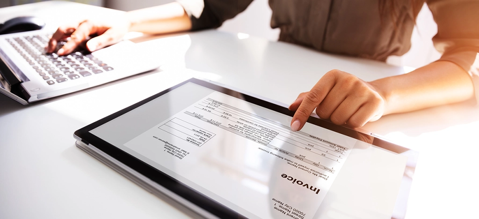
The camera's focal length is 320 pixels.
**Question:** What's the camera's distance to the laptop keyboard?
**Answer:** 659 mm.

